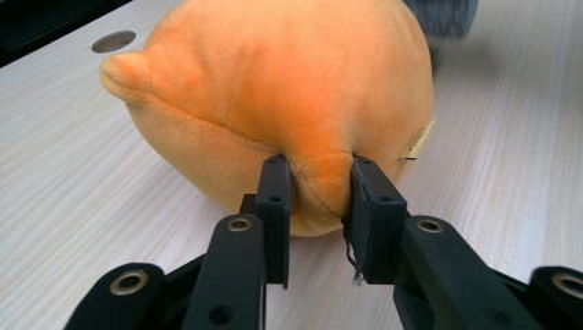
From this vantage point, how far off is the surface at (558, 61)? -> 8.7 inches
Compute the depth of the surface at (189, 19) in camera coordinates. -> 4.0 inches
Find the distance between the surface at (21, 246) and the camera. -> 6.7 inches
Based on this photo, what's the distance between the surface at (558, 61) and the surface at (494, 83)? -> 2.2 inches
